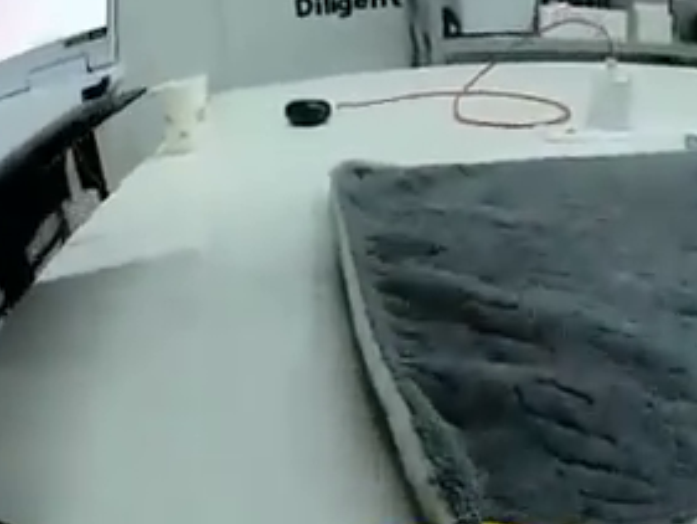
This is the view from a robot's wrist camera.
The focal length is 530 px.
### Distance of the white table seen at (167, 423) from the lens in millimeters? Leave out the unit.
200

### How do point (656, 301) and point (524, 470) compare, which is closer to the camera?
point (524, 470)

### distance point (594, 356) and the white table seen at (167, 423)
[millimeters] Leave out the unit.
170

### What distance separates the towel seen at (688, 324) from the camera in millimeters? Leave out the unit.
187

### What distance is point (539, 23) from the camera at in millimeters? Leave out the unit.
2144

